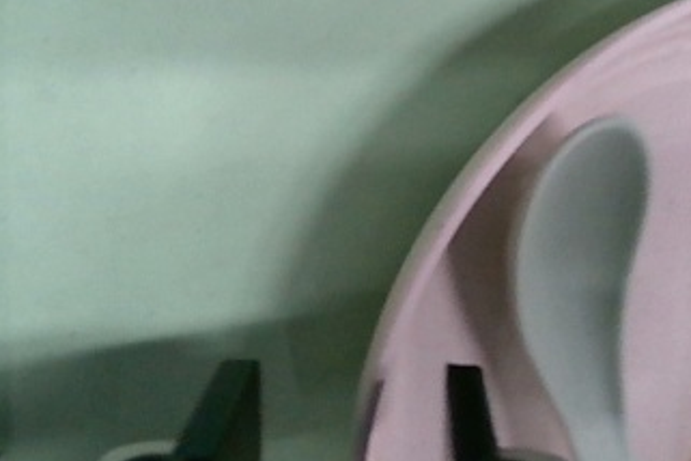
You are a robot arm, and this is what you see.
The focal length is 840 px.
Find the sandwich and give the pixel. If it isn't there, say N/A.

N/A

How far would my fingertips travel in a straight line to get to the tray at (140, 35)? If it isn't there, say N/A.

Looks like 3.5 inches.

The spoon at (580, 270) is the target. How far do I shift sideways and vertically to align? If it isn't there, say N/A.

I'd say 1.9 inches right and 1.2 inches up.

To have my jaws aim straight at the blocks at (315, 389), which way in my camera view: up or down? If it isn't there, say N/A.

N/A

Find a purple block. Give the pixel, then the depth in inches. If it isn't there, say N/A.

N/A

